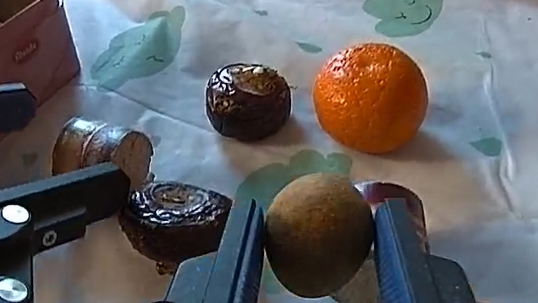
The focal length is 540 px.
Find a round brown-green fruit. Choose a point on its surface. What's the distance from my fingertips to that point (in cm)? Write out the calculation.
Where the fingertips would meet: pixel (318, 223), depth ≈ 12.9 cm
Round brown-green fruit: pixel (319, 228), depth ≈ 11.2 cm
Forward = object depth − fingertip depth = 11.2 − 12.9 = -1.7 cm
Right of the fingertips ≈ 0.0 cm
Down from the fingertips ≈ -0.4 cm
Straight-line distance = √(forward² + right² + down²) = √((-1.7)² + 0.0² + (-0.4)²) = 1.7 cm
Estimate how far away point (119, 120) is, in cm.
22.8
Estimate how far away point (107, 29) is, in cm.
28.9
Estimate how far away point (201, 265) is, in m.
0.095
